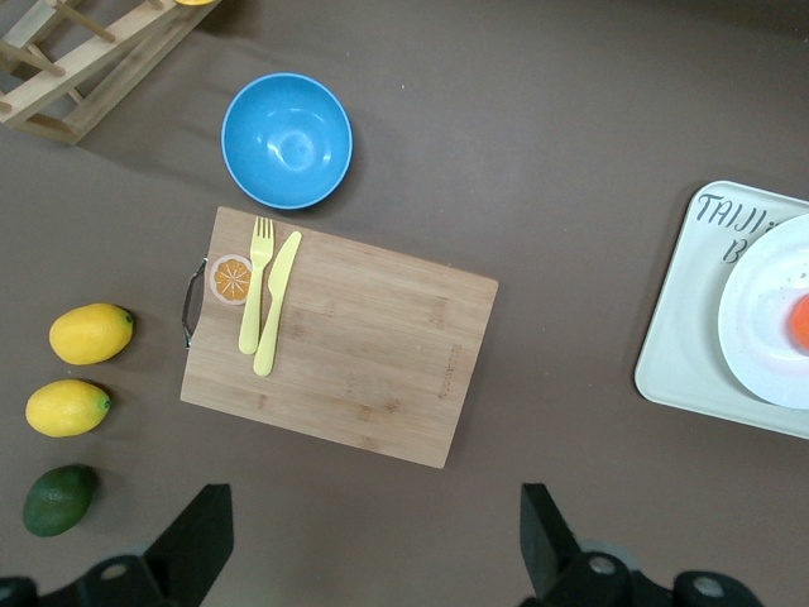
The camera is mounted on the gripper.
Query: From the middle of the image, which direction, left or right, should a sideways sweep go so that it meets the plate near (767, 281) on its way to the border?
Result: right
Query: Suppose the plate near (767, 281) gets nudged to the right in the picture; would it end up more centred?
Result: no
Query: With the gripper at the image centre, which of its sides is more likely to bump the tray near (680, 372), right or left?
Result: right
